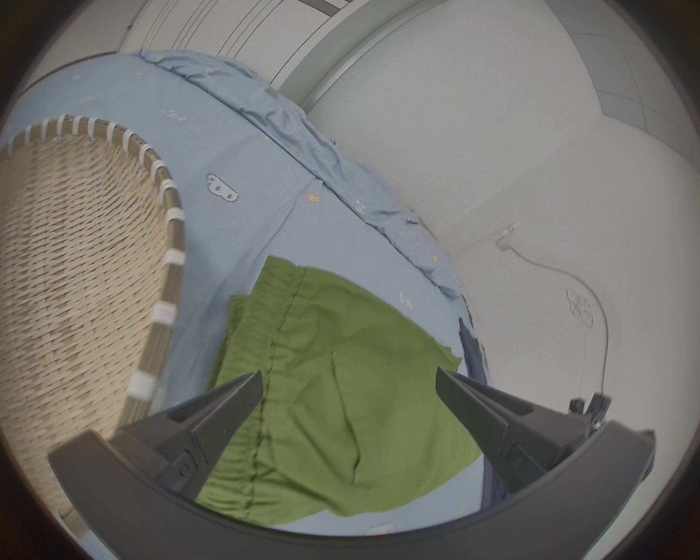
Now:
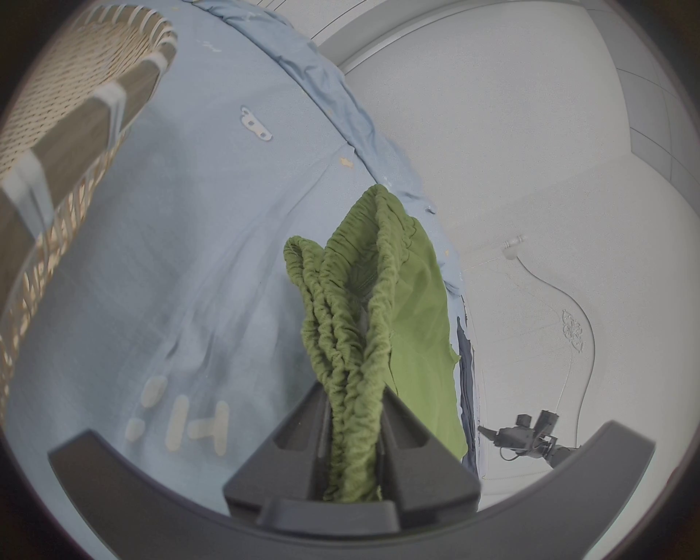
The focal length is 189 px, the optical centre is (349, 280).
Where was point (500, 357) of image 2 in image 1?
[512, 350]
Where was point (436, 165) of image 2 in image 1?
[415, 174]
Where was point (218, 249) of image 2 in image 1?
[200, 299]
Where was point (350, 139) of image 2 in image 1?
[317, 173]
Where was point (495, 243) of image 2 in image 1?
[487, 237]
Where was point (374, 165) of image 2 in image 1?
[344, 192]
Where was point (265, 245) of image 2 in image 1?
[237, 290]
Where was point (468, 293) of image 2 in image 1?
[469, 292]
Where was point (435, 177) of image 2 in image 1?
[416, 185]
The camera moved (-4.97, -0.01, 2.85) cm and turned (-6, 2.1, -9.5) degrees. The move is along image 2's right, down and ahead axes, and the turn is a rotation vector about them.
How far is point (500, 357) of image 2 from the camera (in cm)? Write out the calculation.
In image 1: (512, 350)
Lens distortion: too large to triangulate
Depth by eye ≈ 74.9 cm
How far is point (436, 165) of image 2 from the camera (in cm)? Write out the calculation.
In image 1: (415, 174)
Lens distortion: too large to triangulate
Depth by eye ≈ 123.5 cm
